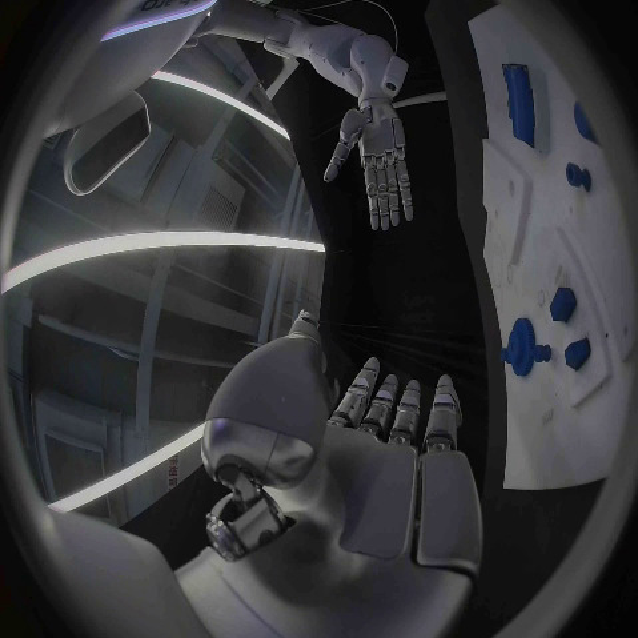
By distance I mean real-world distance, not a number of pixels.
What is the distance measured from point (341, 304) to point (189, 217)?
6.672ft

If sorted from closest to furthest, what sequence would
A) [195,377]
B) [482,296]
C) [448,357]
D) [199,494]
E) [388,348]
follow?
[482,296] → [199,494] → [448,357] → [388,348] → [195,377]

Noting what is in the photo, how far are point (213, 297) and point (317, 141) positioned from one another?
5.740ft

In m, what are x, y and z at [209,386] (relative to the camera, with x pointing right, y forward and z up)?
(-1.399, 1.984, -0.692)

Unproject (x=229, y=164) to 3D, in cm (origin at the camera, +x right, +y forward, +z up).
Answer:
(-127.5, 201.3, 176.1)

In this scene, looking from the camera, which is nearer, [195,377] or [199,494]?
[199,494]

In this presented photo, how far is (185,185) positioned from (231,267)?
1.082m

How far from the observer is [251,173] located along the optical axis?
225.4cm

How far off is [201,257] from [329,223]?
1.514 meters

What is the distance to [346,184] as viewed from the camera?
1.275m

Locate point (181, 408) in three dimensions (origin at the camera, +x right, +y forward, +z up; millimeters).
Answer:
(-1705, 1735, -881)

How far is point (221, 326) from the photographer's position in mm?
2044

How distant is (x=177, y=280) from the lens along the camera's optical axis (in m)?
1.636

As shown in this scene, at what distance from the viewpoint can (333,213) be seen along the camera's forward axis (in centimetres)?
151.4

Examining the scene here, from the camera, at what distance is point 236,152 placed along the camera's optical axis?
204.3 centimetres

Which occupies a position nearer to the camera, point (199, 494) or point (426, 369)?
point (199, 494)

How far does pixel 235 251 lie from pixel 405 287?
1988 mm

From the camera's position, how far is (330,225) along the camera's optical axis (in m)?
1.613

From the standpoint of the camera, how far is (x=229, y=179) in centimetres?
207.6

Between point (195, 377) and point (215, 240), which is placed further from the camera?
point (195, 377)

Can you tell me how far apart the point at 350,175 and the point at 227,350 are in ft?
6.787

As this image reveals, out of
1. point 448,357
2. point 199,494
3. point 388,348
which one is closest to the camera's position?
point 199,494

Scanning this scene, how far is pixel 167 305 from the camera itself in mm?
1566
